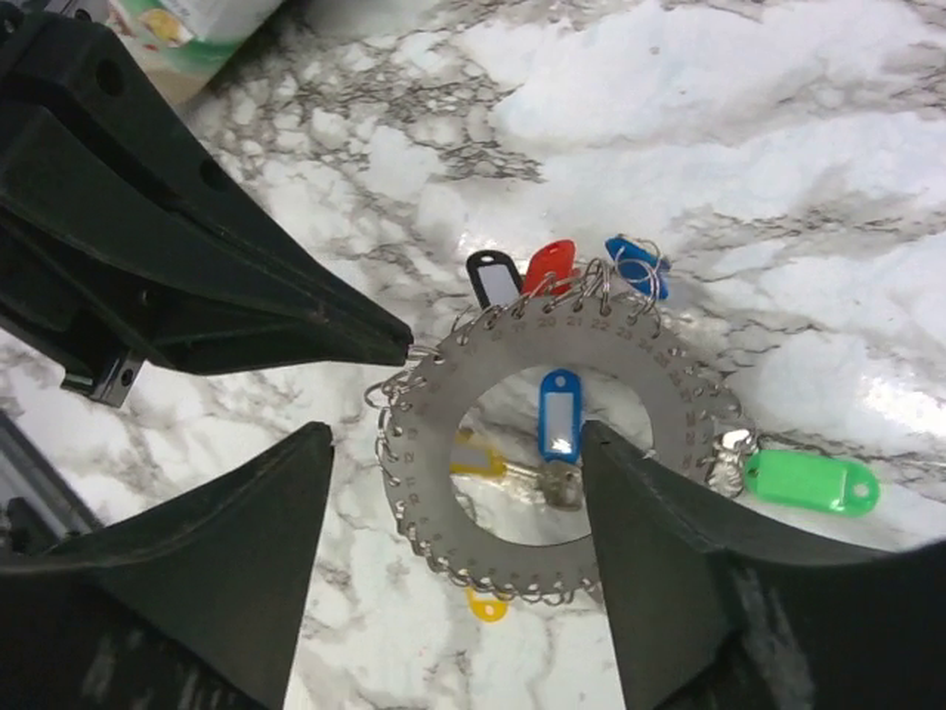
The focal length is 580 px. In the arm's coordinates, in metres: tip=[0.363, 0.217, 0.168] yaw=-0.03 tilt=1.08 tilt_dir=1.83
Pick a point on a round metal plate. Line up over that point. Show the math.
Round metal plate: pixel (559, 339)
Spot straight below the gripper: (617, 433)
Offset right in the image ~ 0.000 m
Offset up in the image ~ 0.036 m
Image right, in the arm's axes = (cos(yaw), sin(yaw)) = (cos(-0.03), sin(-0.03)) = (1.000, -0.030)
Image up, in the arm's axes = (-sin(yaw), cos(yaw)) = (0.030, 1.000)
Move = offset right * image right + offset up * image up = 0.000 * (1.000, -0.030) + 0.036 * (0.030, 1.000) = (0.001, 0.036) m
Goal = tip + move = (0.363, 0.217) + (0.001, 0.036) = (0.364, 0.253) m
Distance to move = sqrt(0.001**2 + 0.036**2) = 0.036 m
Lined up before the move (within 0.02 m)? 0.036 >= 0.02, so no
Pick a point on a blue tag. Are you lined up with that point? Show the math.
Blue tag: pixel (559, 392)
Spot straight below the gripper: (617, 433)
Offset right in the image ~ -0.027 m
Offset up in the image ~ 0.021 m
Image right, in the arm's axes = (cos(yaw), sin(yaw)) = (cos(-0.03), sin(-0.03)) = (1.000, -0.030)
Image up, in the arm's axes = (-sin(yaw), cos(yaw)) = (0.030, 1.000)
Move = offset right * image right + offset up * image up = -0.027 * (1.000, -0.030) + 0.021 * (0.030, 1.000) = (-0.026, 0.022) m
Goal = tip + move = (0.363, 0.217) + (-0.026, 0.022) = (0.337, 0.239) m
Distance to move = sqrt((-0.026)**2 + 0.022**2) = 0.034 m
Lined up (within 0.02 m)? 0.034 >= 0.02, so no
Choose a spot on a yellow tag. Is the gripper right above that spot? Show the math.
Yellow tag: pixel (491, 610)
Spot straight below the gripper: (617, 433)
Offset right in the image ~ -0.071 m
Offset up in the image ~ -0.090 m
Image right, in the arm's axes = (cos(yaw), sin(yaw)) = (cos(-0.03), sin(-0.03)) = (1.000, -0.030)
Image up, in the arm's axes = (-sin(yaw), cos(yaw)) = (0.030, 1.000)
Move = offset right * image right + offset up * image up = -0.071 * (1.000, -0.030) + (-0.090) * (0.030, 1.000) = (-0.074, -0.088) m
Goal = tip + move = (0.363, 0.217) + (-0.074, -0.088) = (0.289, 0.129) m
Distance to move = sqrt((-0.074)**2 + (-0.088)**2) = 0.115 m
Lined up (within 0.02 m)? 0.115 >= 0.02, so no
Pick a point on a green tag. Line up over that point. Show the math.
Green tag: pixel (800, 479)
Spot straight below the gripper: (617, 433)
Offset right in the image ~ 0.078 m
Offset up in the image ~ -0.020 m
Image right, in the arm's axes = (cos(yaw), sin(yaw)) = (cos(-0.03), sin(-0.03)) = (1.000, -0.030)
Image up, in the arm's axes = (-sin(yaw), cos(yaw)) = (0.030, 1.000)
Move = offset right * image right + offset up * image up = 0.078 * (1.000, -0.030) + (-0.020) * (0.030, 1.000) = (0.077, -0.022) m
Goal = tip + move = (0.363, 0.217) + (0.077, -0.022) = (0.440, 0.195) m
Distance to move = sqrt(0.077**2 + (-0.022)**2) = 0.080 m
Lined up before the move (within 0.02 m)? 0.080 >= 0.02, so no
